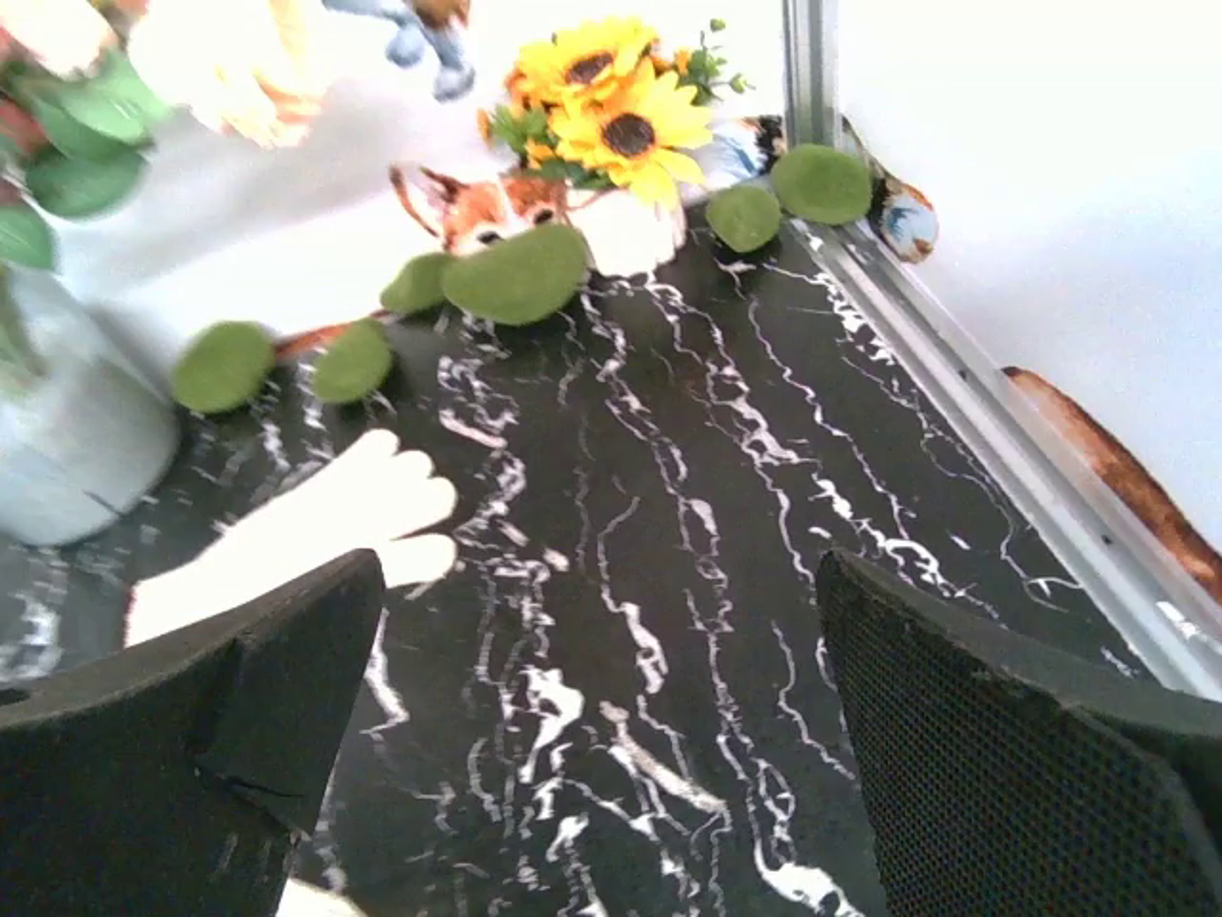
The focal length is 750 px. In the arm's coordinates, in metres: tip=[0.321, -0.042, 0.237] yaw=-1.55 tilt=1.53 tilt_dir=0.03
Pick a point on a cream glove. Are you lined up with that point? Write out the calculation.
Cream glove: pixel (375, 495)
Where the gripper would land if it went straight down: (730, 830)
Gap right in the image ≈ -0.210 m
Gap up in the image ≈ 0.209 m
Image right, in the arm's axes = (cos(yaw), sin(yaw)) = (cos(-1.55), sin(-1.55)) = (0.021, -1.000)
Image up, in the arm's axes = (-sin(yaw), cos(yaw)) = (1.000, 0.021)
Move = gap right × image right + gap up × image up = -0.210 × (0.021, -1.000) + 0.209 × (1.000, 0.021) = (0.205, 0.214) m
Goal = tip + move = (0.321, -0.042) + (0.205, 0.214) = (0.526, 0.172) m
Length of the move = √(0.205² + 0.214²) = 0.296 m
Lined up (within 0.02 m)? 0.296 ≥ 0.02, so no
